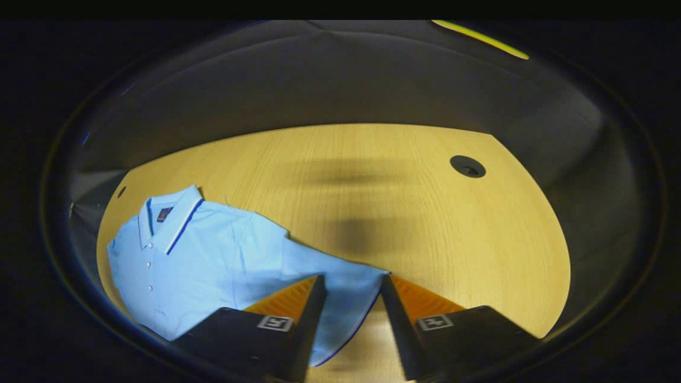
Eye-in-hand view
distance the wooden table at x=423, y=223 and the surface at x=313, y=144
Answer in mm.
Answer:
As the crow flies, the wooden table at x=423, y=223 to the surface at x=313, y=144 is 220 mm.
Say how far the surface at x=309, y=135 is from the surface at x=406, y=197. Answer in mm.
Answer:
Taking depth into account, the surface at x=309, y=135 and the surface at x=406, y=197 are 215 mm apart.
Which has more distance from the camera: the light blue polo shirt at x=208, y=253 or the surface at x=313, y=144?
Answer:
Out of the surface at x=313, y=144 and the light blue polo shirt at x=208, y=253, the one further from the camera is the surface at x=313, y=144.
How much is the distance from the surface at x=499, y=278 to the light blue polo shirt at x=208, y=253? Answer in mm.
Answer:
Going straight from the surface at x=499, y=278 to the light blue polo shirt at x=208, y=253 covers 345 mm.
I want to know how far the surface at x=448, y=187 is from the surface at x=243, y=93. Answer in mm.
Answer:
The Euclidean distance from the surface at x=448, y=187 to the surface at x=243, y=93 measures 368 mm.
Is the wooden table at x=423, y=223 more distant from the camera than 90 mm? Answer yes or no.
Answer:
yes
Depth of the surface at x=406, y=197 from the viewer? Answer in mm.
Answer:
Relative to the camera, the surface at x=406, y=197 sits at a depth of 223 mm.
